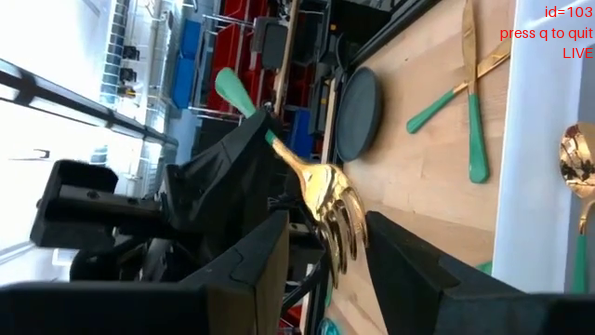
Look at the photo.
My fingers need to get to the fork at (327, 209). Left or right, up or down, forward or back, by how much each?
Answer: right 0.0 cm / up 0.3 cm / forward 0.3 cm
